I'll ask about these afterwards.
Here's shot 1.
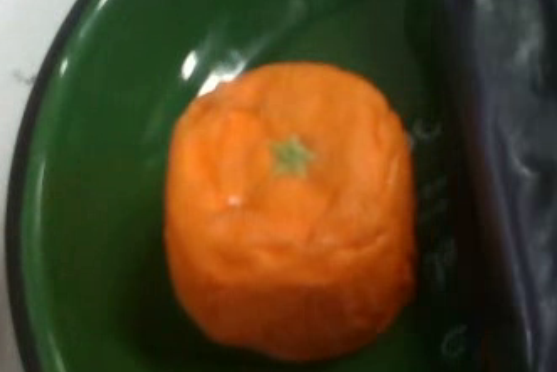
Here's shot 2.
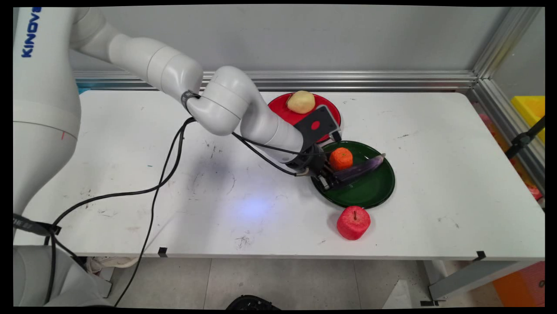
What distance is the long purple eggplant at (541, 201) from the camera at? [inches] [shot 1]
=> Approx. 7.1 inches.
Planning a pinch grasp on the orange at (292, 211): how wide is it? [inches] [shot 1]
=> Approx. 2.0 inches.
